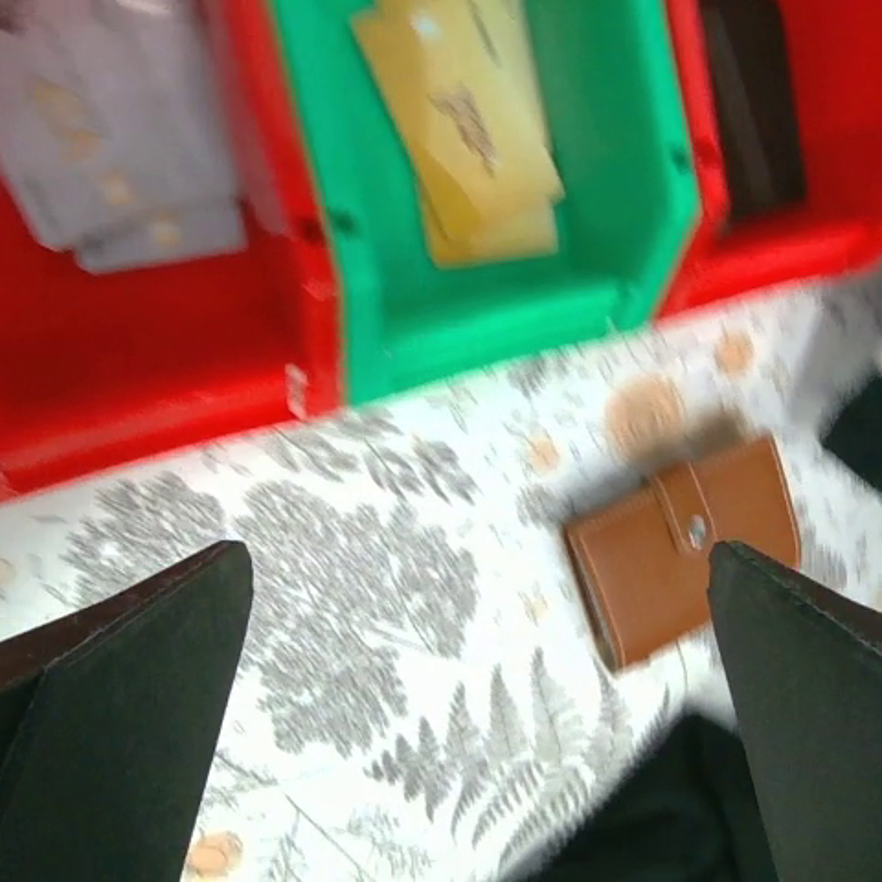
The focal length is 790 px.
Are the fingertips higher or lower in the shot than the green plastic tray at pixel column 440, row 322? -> lower
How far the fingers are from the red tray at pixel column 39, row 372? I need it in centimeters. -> 19.1
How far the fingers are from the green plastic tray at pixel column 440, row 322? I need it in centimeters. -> 13.3
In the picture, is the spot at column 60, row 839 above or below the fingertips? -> below
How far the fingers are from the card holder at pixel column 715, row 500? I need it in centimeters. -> 21.5
